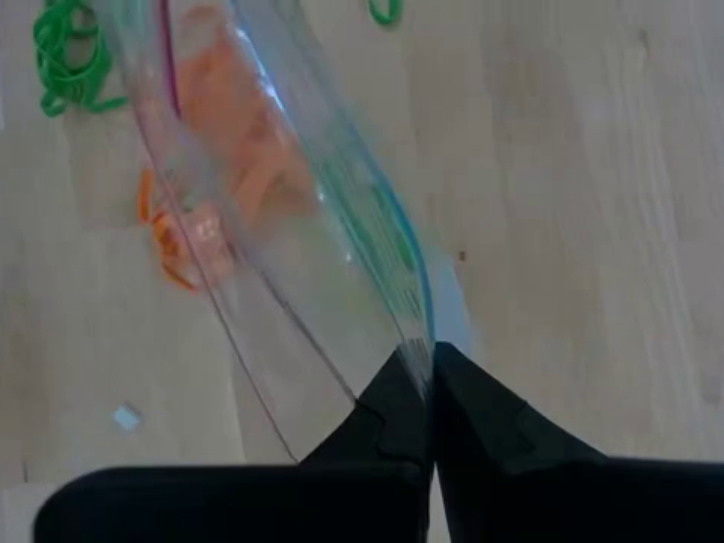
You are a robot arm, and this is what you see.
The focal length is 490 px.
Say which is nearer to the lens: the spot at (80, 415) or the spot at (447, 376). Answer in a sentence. The spot at (447, 376) is closest.
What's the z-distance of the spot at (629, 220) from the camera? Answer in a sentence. Its depth is about 26 cm.
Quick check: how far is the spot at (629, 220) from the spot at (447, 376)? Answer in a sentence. The distance is about 22 cm.
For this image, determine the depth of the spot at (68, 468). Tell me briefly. Close to 31 cm.
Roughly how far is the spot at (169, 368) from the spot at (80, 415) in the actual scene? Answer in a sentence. That's roughly 7 cm.
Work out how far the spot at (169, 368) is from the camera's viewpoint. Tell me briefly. Roughly 30 cm from the viewpoint.
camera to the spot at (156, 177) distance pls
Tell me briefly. Around 30 cm.
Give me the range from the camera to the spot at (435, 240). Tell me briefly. Somewhere near 27 cm.
